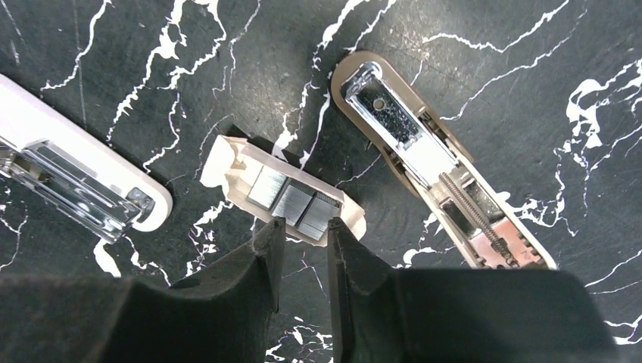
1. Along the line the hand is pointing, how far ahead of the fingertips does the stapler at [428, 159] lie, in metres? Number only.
0.01
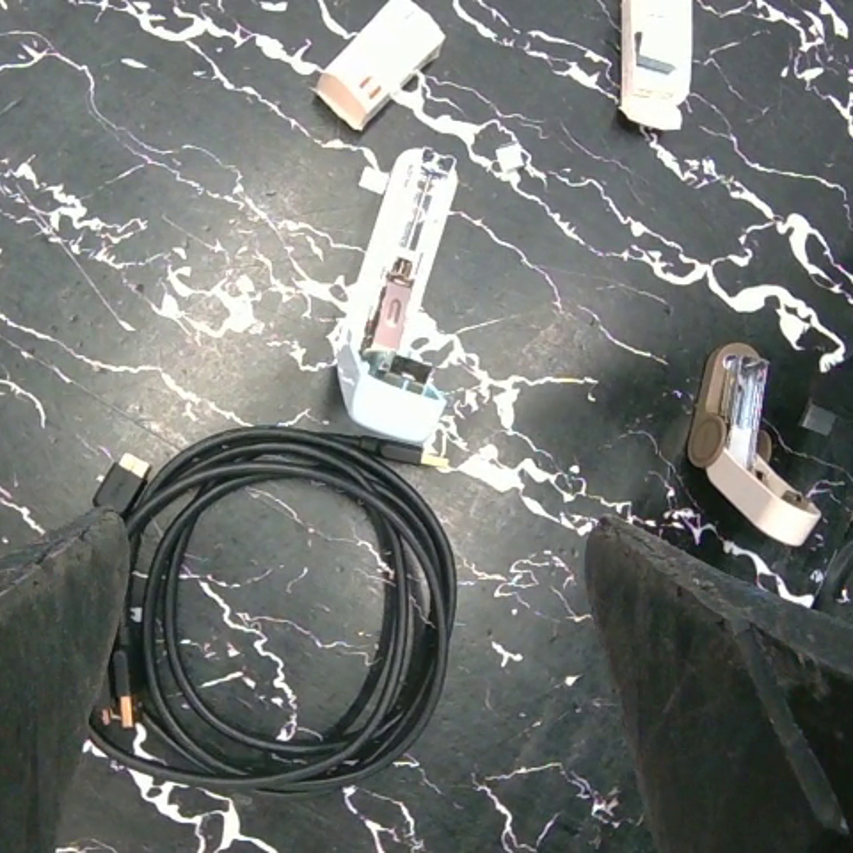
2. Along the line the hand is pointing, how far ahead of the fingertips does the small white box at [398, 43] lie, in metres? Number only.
0.27
